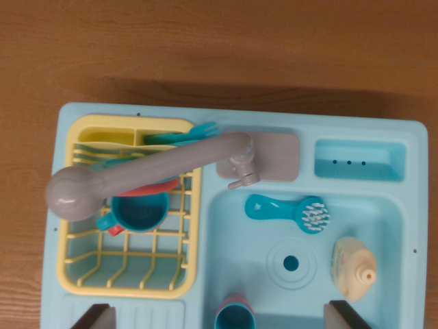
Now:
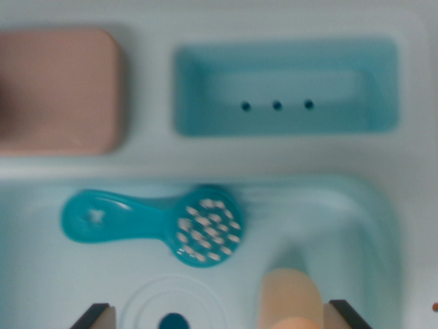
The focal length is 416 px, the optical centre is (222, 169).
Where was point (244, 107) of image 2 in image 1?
[334, 162]
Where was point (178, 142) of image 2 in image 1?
[317, 179]
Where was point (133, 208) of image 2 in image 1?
[277, 205]
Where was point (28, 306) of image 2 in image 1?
[225, 247]
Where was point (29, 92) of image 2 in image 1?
[267, 157]
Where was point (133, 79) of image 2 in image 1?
[301, 153]
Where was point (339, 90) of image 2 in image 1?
[378, 158]
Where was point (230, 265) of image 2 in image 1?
[322, 234]
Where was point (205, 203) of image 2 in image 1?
[316, 204]
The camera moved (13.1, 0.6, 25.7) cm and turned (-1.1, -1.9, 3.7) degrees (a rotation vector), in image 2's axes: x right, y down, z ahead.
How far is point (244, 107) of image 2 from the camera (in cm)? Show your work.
Same point in image 1: (334, 162)
Lens distortion: small
With the camera's turn undone = (334, 162) rotated by (1.1, 1.9, -3.7) degrees = (348, 146)
Disparity in x = 348 - 244 = 104 px
Pixels from centre = 348 - 222 = 126 px
Depth = (focal length * move right - pixels from centre * move ahead) / disparity = (416 * 13.1 - 126 * 25.7) / 104 = (5449.6 - 3238.2) / 104 = 2211.4 / 104 = 21.3 cm
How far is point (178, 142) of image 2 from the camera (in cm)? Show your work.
Same point in image 1: (317, 179)
Lens distortion: small
With the camera's turn undone = (317, 179) rotated by (1.1, 1.9, -3.7) degrees = (332, 164)
Disparity in x = 332 - 178 = 154 px
Pixels from centre = 332 - 222 = 110 px
Depth = (focal length * move right - pixels from centre * move ahead) / disparity = (416 * 13.1 - 110 * 25.7) / 154 = (5449.6 - 2827) / 154 = 2622.6 / 154 = 17.0 cm
